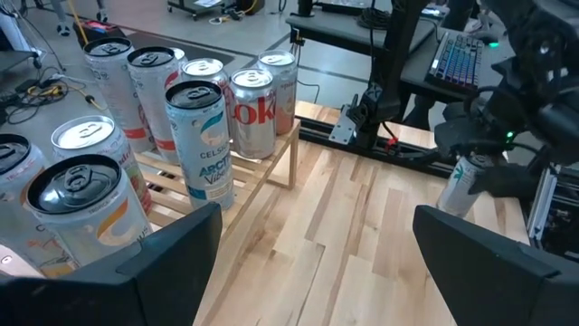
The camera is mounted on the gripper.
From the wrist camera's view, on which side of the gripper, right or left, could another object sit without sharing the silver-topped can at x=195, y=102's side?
Right.
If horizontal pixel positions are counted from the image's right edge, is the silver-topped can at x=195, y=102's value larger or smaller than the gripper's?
Larger.
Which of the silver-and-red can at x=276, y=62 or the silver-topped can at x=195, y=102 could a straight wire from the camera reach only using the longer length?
The silver-and-red can.
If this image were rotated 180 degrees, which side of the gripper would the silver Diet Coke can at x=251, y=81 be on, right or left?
Right.
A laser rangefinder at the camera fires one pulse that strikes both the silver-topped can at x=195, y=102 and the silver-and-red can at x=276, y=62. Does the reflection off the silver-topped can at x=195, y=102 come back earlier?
Yes.
